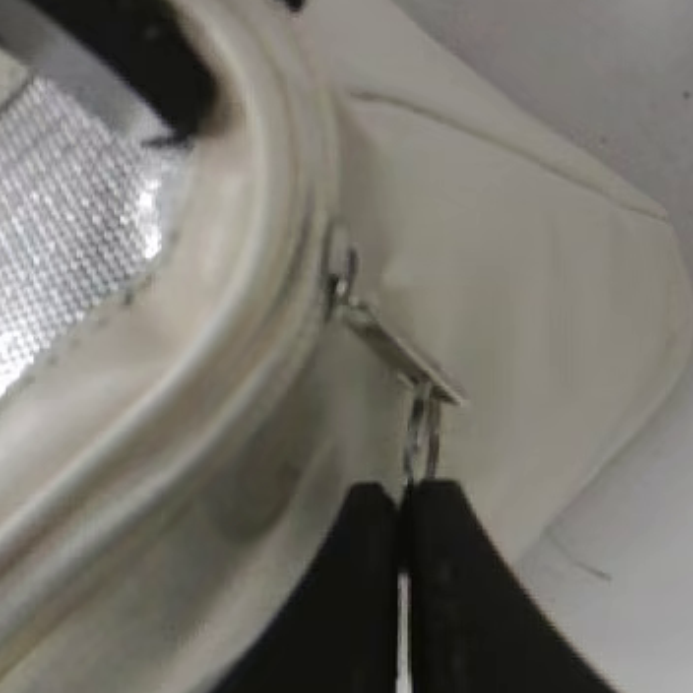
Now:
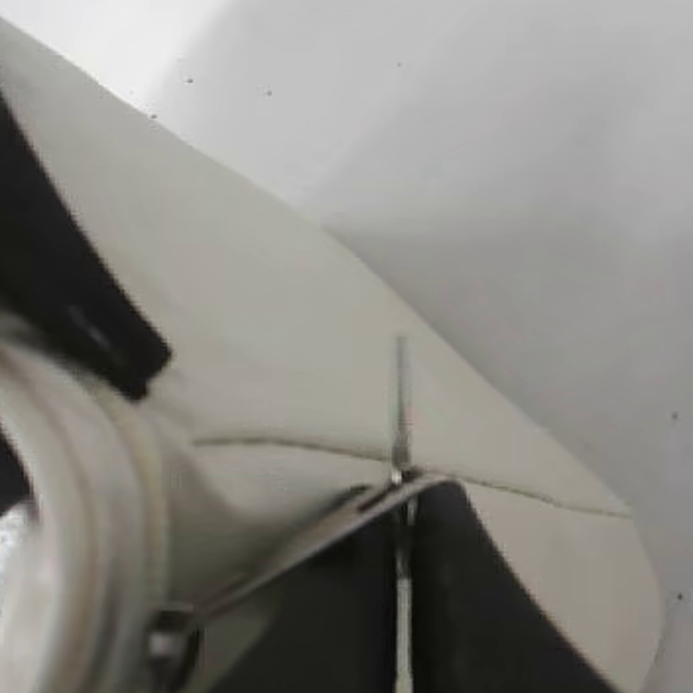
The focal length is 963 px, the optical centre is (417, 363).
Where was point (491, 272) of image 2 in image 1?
[495, 7]
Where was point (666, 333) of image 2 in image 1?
[682, 40]
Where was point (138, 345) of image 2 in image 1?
out of view
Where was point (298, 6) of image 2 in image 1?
out of view
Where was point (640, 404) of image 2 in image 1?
[661, 112]
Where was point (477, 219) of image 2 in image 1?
out of view
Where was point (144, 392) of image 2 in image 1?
[296, 9]
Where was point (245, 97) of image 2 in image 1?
out of view
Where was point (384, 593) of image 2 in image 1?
on the gripper
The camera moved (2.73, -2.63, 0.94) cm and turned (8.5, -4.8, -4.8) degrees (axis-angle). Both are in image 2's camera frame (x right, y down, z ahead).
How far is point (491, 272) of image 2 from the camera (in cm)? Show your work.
Same point in image 1: (495, 7)
Lens distortion: small
Corrected for the turn = (495, 7) rotated by (-8.5, 4.8, 4.8) degrees = (595, 170)
Parallax in x = 595 − 491 = 104 px
Pixels from centre = 595 − 417 = 178 px
Depth = (focal length × move right − pixels from centre × move ahead) ÷ parallax = (963 × 2.73 − 178 × 0.94) ÷ 104 = (2628.99 − 167.32) ÷ 104 = 2461.67 ÷ 104 = 23.7 cm
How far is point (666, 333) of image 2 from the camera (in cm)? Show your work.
Same point in image 1: (682, 40)
Lens distortion: small
Corrected for the turn = (682, 40) rotated by (-8.5, 4.8, 4.8) degrees = (780, 212)
Parallax in y = 212 − 333 = -121 px
Pixels from centre = 212 − 363 = -151 px
Depth = (focal length × move down − pixels from centre × move ahead) ÷ parallax = (963 × (-2.63) − (-151) × 0.94) ÷ (-121) = (-2532.69 − (-141.94)) ÷ (-121) = -2390.75 ÷ (-121) = 19.8 cm
